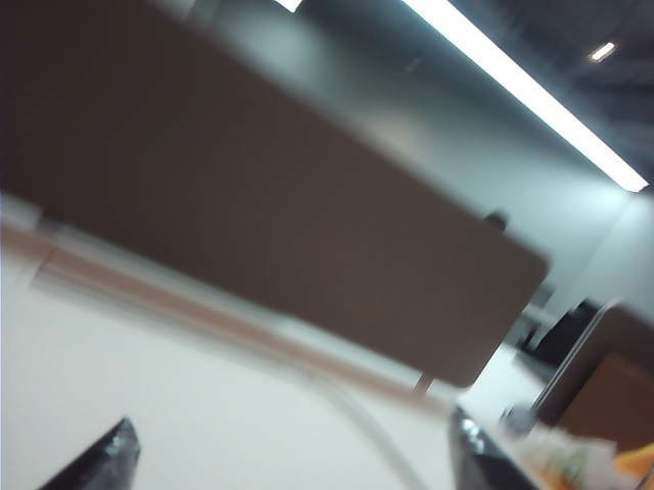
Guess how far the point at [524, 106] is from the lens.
422.2 cm
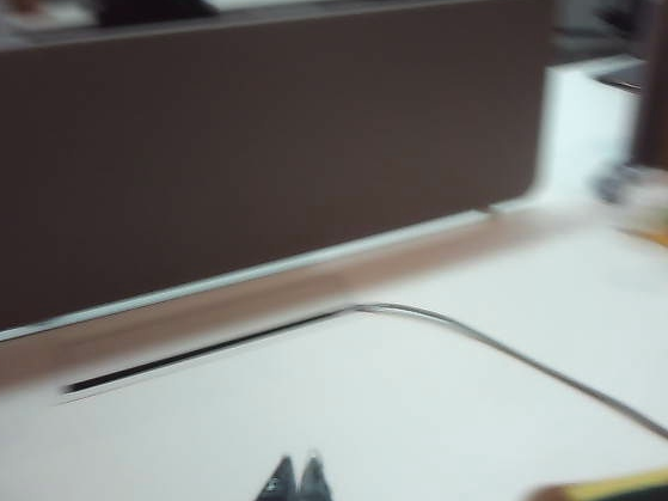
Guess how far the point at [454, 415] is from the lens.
56.6 cm
